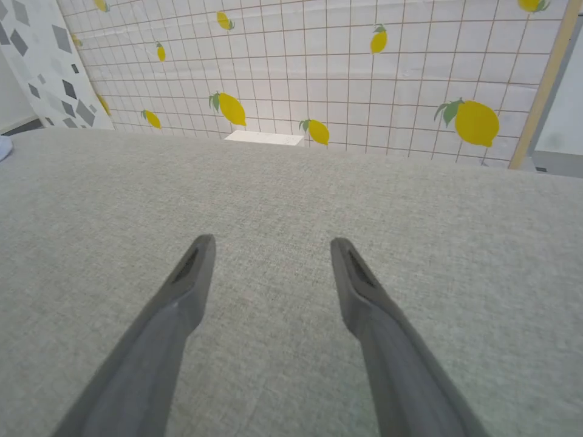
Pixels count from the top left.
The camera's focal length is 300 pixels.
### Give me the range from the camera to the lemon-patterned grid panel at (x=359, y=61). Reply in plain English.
The depth of the lemon-patterned grid panel at (x=359, y=61) is 647 mm.

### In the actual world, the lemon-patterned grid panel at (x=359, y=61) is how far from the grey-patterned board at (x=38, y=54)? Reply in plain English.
The 3D distance between the lemon-patterned grid panel at (x=359, y=61) and the grey-patterned board at (x=38, y=54) comes to 1197 mm.

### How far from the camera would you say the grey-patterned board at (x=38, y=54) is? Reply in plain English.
The estimated depth of the grey-patterned board at (x=38, y=54) from the camera is 1007 mm.

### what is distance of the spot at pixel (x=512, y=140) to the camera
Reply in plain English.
The spot at pixel (x=512, y=140) sits 627 mm from the camera.

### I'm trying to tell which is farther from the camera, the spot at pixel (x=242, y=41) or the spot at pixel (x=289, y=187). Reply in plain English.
Between the spot at pixel (x=242, y=41) and the spot at pixel (x=289, y=187), the one lying at greater depth is the spot at pixel (x=242, y=41).

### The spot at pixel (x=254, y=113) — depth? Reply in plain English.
The distance from the camera to the spot at pixel (x=254, y=113) is 827 mm.

